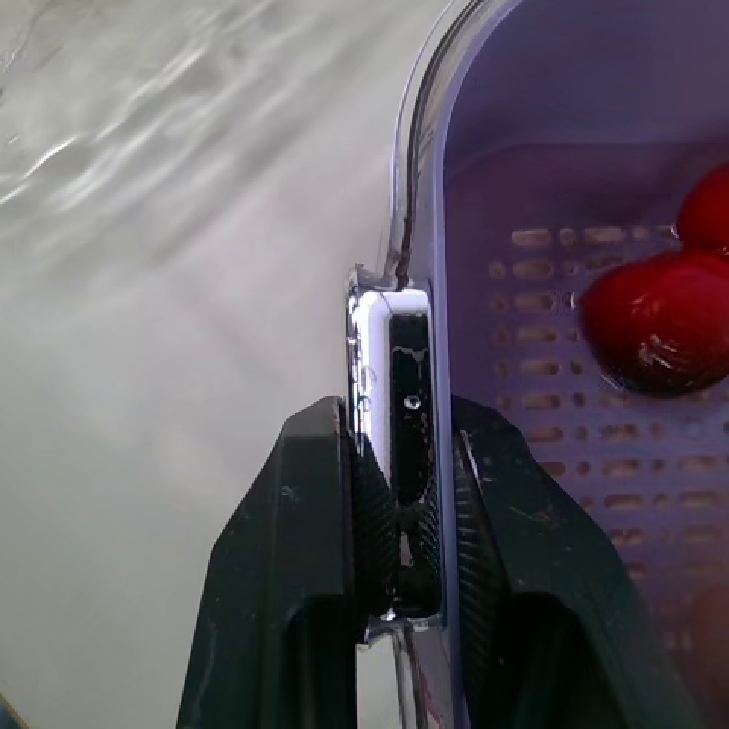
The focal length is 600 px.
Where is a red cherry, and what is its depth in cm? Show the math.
Pixel: (667, 322)
Edge pixels: (649, 261), (689, 390)
Apparent span = √((689 − 649)² + (390 − 261)²) = 135 px
Physical span ≈ 2.7 cm
Distance from the camera = focal length × physical span / apparent span = 600 × 2.7 / 135 = 12.0 cm
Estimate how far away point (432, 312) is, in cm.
7.6
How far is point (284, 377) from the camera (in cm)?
15.0
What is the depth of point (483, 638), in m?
0.063
